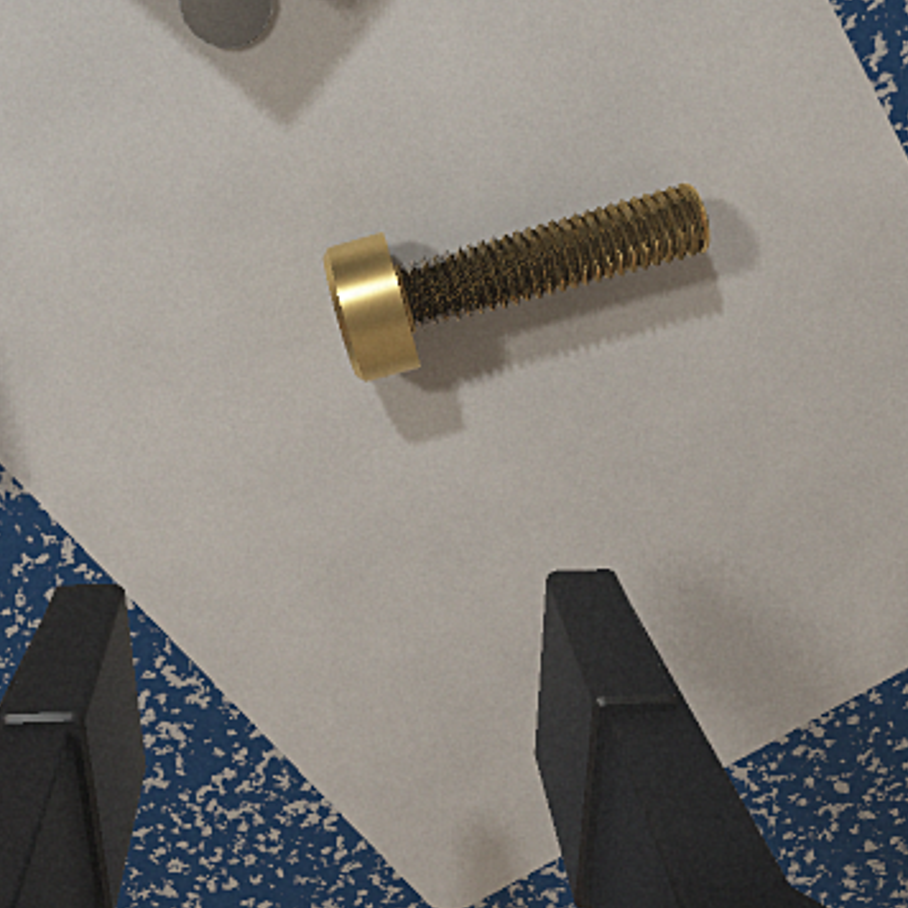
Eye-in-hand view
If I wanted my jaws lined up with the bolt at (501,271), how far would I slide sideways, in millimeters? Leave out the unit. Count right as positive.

+36

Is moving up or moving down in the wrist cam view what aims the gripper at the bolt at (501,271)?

up

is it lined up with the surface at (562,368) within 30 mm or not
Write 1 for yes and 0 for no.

0

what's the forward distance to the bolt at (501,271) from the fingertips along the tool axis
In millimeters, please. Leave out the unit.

109

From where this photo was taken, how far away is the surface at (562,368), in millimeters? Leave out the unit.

239

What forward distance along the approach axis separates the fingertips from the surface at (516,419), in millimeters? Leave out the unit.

128

